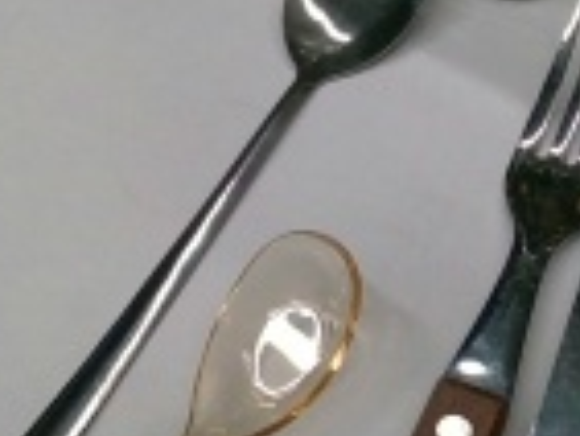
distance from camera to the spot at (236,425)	155 mm
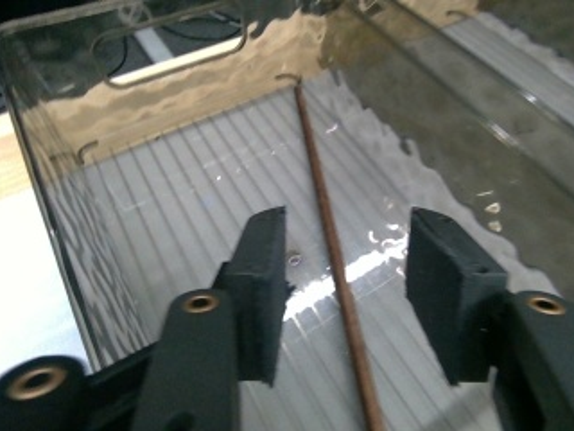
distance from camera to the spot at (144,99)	237 mm
